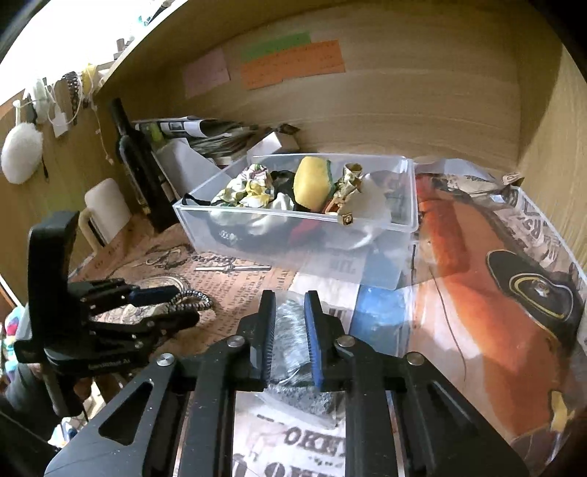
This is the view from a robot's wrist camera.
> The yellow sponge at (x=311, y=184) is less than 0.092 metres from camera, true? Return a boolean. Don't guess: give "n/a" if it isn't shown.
false
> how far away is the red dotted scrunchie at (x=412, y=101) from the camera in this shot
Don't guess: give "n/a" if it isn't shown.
n/a
